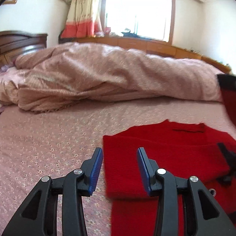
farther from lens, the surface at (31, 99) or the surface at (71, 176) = surface at (31, 99)
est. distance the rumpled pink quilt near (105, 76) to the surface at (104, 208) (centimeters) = 34.8
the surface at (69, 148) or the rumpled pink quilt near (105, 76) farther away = rumpled pink quilt near (105, 76)
